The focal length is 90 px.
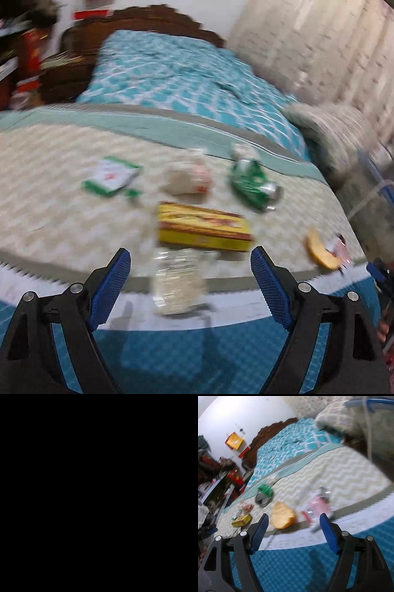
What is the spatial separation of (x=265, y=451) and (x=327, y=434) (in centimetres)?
150.6

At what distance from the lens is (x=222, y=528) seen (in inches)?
20.29

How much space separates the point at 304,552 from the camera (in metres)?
0.154

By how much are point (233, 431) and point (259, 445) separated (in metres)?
0.872

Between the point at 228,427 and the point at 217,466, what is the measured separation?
106.3 cm

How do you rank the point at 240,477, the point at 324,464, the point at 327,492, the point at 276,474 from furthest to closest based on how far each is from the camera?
the point at 240,477 → the point at 276,474 → the point at 324,464 → the point at 327,492

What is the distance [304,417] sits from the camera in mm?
1587

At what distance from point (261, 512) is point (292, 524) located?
0.569 feet

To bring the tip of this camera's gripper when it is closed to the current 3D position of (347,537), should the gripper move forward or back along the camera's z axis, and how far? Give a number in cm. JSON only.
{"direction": "back", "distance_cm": 6.3}

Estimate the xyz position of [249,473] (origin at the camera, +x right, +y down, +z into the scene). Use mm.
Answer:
(-1066, -464, 1913)

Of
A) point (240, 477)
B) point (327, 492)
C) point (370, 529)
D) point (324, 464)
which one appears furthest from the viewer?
point (240, 477)

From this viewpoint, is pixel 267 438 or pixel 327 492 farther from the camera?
pixel 267 438

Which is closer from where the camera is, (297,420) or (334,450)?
(334,450)

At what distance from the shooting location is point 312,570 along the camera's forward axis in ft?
0.388

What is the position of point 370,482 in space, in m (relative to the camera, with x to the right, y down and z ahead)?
(0.172, -0.027, 0.164)

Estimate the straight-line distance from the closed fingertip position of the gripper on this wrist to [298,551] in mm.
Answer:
85

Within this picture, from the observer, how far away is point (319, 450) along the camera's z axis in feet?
1.328

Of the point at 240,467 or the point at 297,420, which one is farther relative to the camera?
the point at 240,467

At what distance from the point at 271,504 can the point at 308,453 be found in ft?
1.089

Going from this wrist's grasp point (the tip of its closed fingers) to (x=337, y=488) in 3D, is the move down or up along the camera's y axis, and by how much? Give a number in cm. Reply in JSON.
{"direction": "up", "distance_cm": 5.0}

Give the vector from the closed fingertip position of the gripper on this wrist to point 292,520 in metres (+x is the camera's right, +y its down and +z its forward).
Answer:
(-0.006, 0.024, 0.076)

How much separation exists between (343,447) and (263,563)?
483mm

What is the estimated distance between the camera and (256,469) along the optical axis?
103.6cm

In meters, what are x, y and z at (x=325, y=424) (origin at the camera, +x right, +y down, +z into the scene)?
(0.175, -0.406, 0.410)

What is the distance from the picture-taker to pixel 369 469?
0.186 metres

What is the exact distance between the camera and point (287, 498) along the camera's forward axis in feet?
1.013

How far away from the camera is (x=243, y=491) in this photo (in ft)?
6.349
